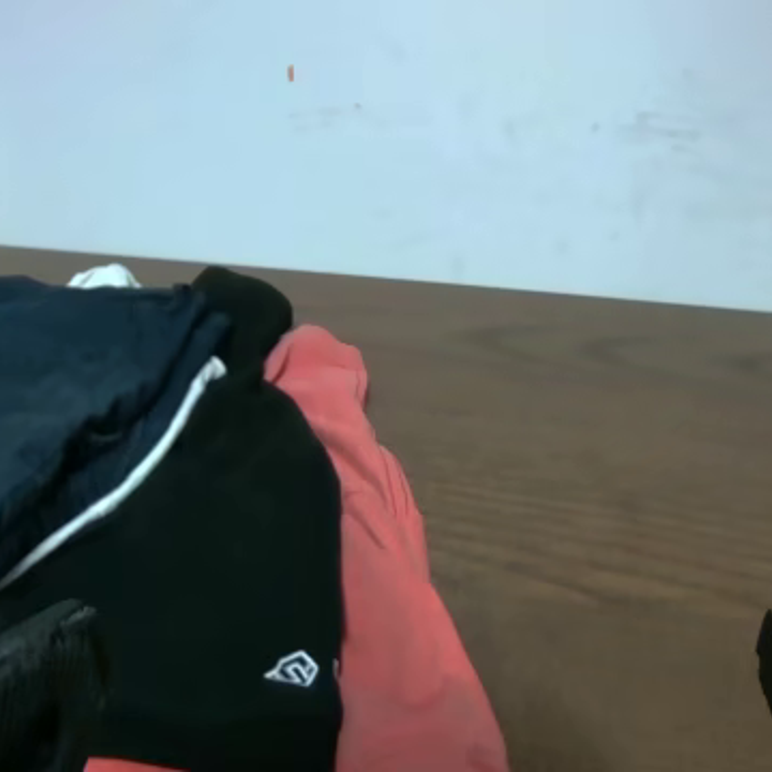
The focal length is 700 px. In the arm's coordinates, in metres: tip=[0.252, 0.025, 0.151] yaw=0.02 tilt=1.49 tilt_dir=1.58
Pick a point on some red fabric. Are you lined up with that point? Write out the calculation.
Red fabric: at (419, 725)
Going straight down, the gripper lands: below the image
Error right in the image ≈ 0.005 m
Error up in the image ≈ 0.082 m
Image right, in the arm's axes = (cos(yaw), sin(yaw)) = (cos(0.02), sin(0.02)) = (1.000, 0.020)
Image up, in the arm's axes = (-sin(yaw), cos(yaw)) = (-0.020, 1.000)
Move = error right · image right + error up · image up = 0.005 · (1.000, 0.020) + 0.082 · (-0.020, 1.000) = (0.003, 0.082) m
New position = tip + move = (0.252, 0.025) + (0.003, 0.082) = (0.255, 0.107) m
Distance to move = √(0.003² + 0.082²) = 0.082 m
Lined up (within 0.02 m)? 0.082 ≥ 0.02, so no
